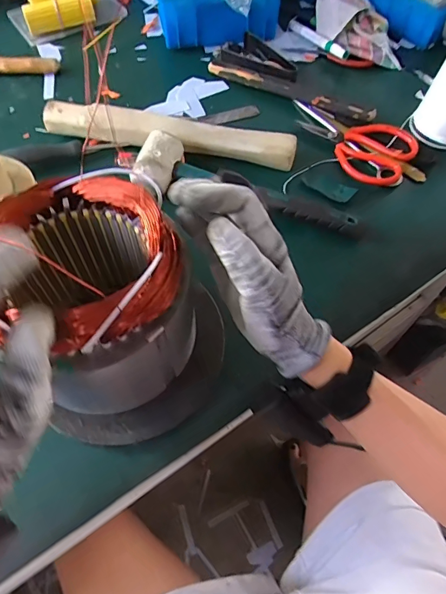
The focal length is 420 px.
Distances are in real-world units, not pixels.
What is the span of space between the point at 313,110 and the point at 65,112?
0.341 metres

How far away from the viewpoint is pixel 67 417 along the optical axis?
0.381 metres

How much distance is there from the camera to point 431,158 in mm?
529

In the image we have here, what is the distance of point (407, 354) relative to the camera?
114.8cm

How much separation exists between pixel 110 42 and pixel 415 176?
0.525 meters

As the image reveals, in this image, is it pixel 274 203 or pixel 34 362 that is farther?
pixel 274 203

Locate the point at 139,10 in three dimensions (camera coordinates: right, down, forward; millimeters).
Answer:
(-143, -491, 717)

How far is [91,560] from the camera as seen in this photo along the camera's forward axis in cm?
51.0

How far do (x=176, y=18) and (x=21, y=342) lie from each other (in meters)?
0.629

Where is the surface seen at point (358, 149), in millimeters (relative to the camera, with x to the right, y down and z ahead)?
(181, -198, 561)

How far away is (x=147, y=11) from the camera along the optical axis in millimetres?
717

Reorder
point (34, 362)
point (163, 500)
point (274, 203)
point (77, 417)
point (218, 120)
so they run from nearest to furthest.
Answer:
point (34, 362)
point (77, 417)
point (274, 203)
point (218, 120)
point (163, 500)

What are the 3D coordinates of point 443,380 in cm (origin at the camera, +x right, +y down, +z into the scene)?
(60.6, 22.8, 115.1)

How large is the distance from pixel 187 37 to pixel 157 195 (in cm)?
48.2

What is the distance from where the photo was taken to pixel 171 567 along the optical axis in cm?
52.3

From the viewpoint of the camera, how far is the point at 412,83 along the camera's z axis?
61.9 centimetres

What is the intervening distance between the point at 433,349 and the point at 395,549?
76.4 centimetres

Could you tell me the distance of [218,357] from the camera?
0.410 m

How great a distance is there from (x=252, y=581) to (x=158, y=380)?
13.19 inches

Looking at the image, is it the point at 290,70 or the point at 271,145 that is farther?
the point at 290,70

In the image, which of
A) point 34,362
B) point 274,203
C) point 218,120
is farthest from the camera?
point 218,120

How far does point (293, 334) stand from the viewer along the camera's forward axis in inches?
11.67

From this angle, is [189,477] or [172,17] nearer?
[172,17]
